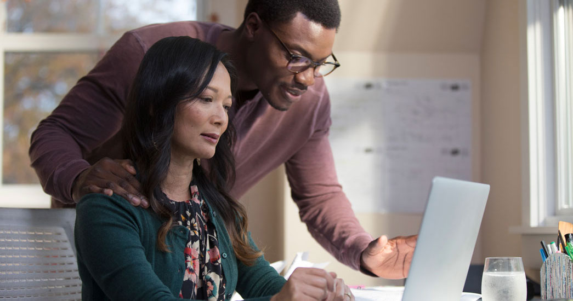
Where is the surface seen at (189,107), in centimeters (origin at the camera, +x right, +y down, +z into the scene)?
(-18, -8, 113)

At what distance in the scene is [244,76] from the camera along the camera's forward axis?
1.63 meters

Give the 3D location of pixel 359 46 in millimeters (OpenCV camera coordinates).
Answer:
(361, -510, 2982)

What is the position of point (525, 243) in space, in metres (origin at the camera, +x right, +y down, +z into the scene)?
(0.89, 0.34, 2.25)

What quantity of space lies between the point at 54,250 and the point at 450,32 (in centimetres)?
231

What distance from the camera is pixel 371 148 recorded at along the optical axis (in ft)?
9.82

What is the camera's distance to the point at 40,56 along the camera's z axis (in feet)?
10.3

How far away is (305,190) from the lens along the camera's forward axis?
1825mm

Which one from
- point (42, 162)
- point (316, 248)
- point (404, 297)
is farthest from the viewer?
point (316, 248)

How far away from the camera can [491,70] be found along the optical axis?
2.89 meters

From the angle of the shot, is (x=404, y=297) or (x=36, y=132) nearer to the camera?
(x=404, y=297)

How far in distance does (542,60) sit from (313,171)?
1062 mm

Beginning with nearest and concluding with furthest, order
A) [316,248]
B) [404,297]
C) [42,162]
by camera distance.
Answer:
[404,297] → [42,162] → [316,248]

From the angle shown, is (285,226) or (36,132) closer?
(36,132)

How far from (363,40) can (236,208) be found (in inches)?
73.3

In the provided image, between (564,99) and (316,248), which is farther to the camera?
(316,248)

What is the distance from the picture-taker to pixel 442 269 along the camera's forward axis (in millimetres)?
906

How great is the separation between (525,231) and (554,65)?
0.62 meters

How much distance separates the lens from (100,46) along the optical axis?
3.15 meters

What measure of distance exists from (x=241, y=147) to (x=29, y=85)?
180 cm

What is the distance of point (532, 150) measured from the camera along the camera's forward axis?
2266 millimetres

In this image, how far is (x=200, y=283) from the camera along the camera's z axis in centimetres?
113

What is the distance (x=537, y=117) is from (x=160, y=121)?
5.36 feet
